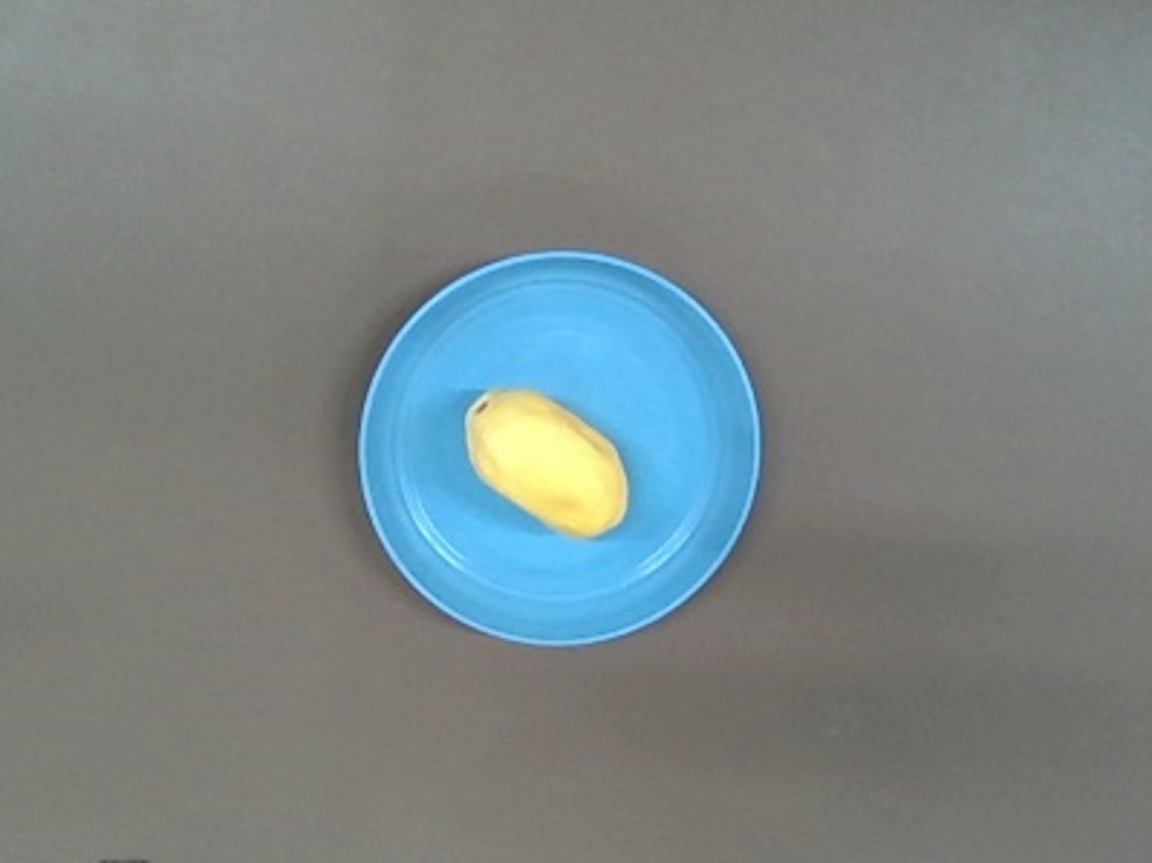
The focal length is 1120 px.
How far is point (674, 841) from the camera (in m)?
0.628
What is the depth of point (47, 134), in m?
0.530
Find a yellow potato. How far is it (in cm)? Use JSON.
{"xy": [535, 448], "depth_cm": 51.5}
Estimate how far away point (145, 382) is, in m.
0.558
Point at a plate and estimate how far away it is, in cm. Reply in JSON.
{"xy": [578, 327], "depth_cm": 55.6}
